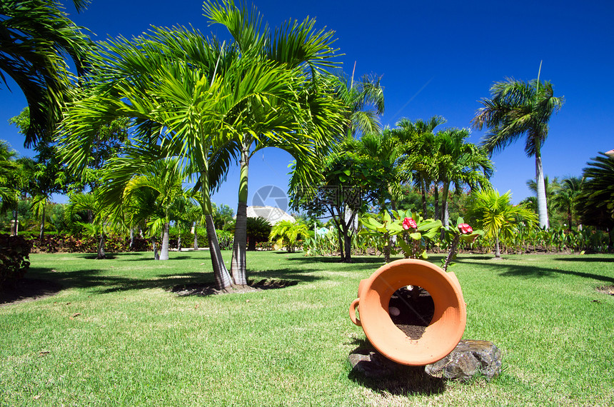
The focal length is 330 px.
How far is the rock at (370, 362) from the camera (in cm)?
248.4
